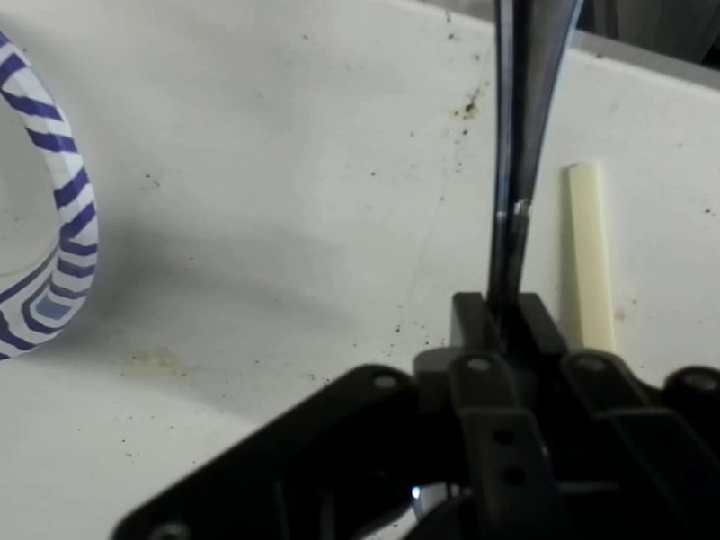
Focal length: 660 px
The camera is separated from the point at 153,405 by 12.1 inches.
From the lens, the white countertop at pixel 297,222 is about 9.8 inches away.
The white countertop at pixel 297,222 lies at a distance from the point at 630,25 of about 16.2 inches.
